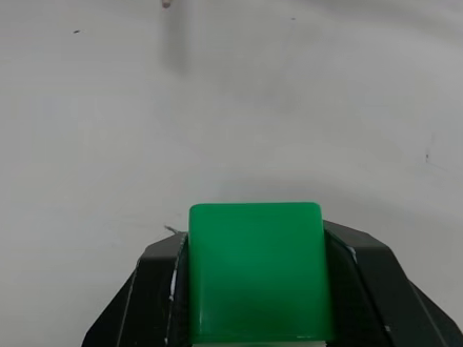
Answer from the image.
Jaw opening for the green block (inches)? approximately 1.0 inches
Give the depth of the green block relative to the camera. In inches, please. approximately 3.2 inches
